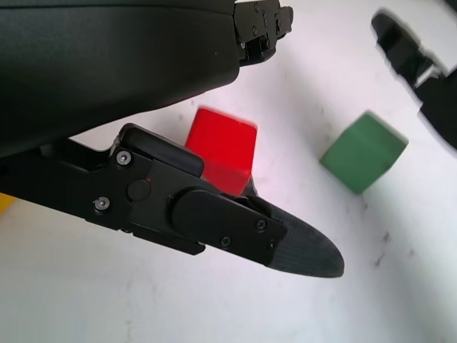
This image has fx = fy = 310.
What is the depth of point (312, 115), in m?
0.326
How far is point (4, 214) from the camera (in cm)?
17.7
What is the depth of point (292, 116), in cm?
31.5
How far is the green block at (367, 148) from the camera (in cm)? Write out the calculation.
Real span: about 6.2 cm
Endpoints: (340, 180), (388, 125)
Span in the image = sqrt((388 - 340)^2 + (180 - 125)^2) = 73 px
Distance from the camera = focal length * real span / span in the image = 310 * 6.2 / 73 = 26.3 cm
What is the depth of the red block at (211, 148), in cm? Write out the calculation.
Real span: about 4.2 cm
Endpoints: (187, 140), (252, 162)
Span in the image = sqrt((252 - 187)^2 + (162 - 140)^2) = 69 px
Distance from the camera = focal length * real span / span in the image = 310 * 4.2 / 69 = 18.9 cm
